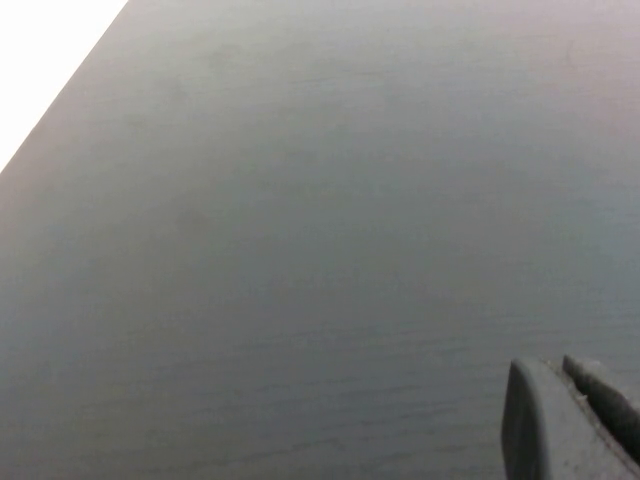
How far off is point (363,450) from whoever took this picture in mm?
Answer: Depth: 137 mm.
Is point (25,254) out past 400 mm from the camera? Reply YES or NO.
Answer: NO.
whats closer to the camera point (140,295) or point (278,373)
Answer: I'd say point (278,373).
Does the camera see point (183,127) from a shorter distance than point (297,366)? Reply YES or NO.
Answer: NO.
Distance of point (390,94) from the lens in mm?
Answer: About 275 mm.
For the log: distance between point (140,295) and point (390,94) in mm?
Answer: About 150 mm.
